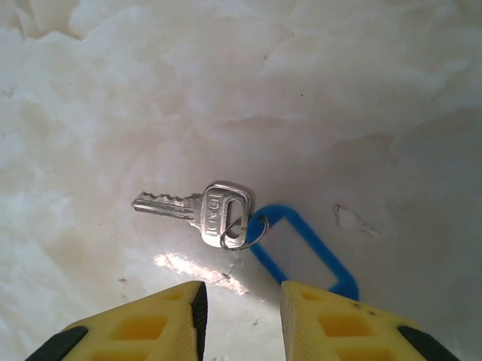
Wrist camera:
the blue tag left-right relation to gripper: Right
the key left-right relation to gripper: Left
end effector to the key axial: 3.3 cm
forward TCP travel left to the blue tag: 0.8 cm
Up/down to aim the jaws at the key (camera frame): Up
